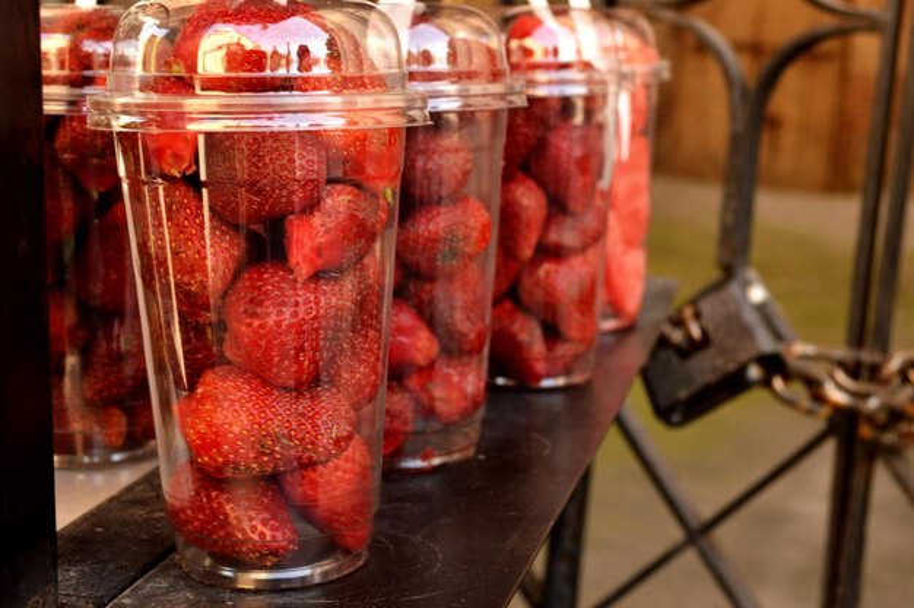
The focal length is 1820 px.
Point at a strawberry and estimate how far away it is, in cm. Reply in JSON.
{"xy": [260, 424], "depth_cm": 54.4}
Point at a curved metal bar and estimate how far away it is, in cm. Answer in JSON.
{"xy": [754, 130], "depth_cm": 105.3}
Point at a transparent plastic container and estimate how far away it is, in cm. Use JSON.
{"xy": [554, 200], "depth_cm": 72.7}
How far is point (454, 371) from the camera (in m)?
0.66
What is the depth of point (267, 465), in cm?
54.8
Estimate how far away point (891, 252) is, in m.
1.05
